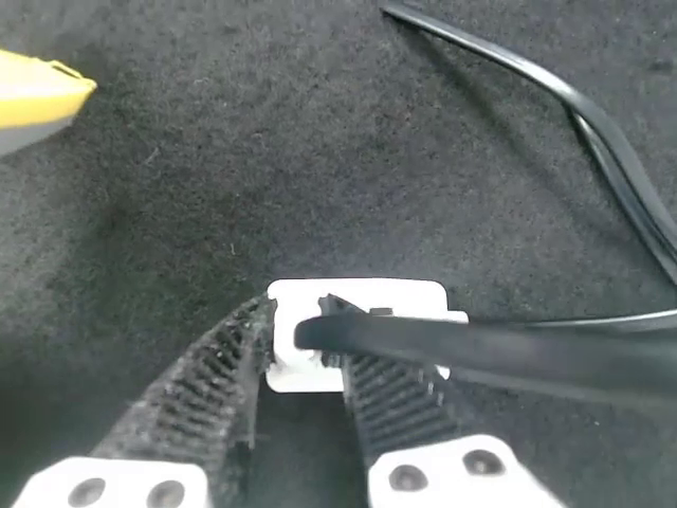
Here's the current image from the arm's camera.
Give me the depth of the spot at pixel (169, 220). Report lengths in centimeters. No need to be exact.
Depth: 14cm.
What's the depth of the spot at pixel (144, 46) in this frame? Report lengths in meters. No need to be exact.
I'd estimate 0.14m.
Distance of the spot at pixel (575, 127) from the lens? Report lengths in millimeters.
I'd say 148mm.
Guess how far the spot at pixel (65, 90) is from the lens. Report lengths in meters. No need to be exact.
About 0.10m.
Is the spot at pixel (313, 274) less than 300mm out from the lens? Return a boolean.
true
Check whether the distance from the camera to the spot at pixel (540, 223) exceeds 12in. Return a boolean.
false
